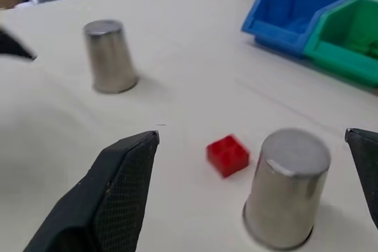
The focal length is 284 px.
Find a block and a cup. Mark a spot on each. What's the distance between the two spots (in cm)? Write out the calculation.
Block: pixel (228, 154), depth ~ 27.1 cm
Cup: pixel (285, 185), depth ~ 18.8 cm
Gap across the image ~ 3.8 cm
Depth gap = 27.1 - 18.8 = 8.3 cm
Total distance = sqrt(gap across the image**2 + depth gap**2) = sqrt(3.8**2 + 8.3**2) = 9.1 cm
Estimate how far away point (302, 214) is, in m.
0.203
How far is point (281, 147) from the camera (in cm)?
19.9
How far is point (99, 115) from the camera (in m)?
0.332
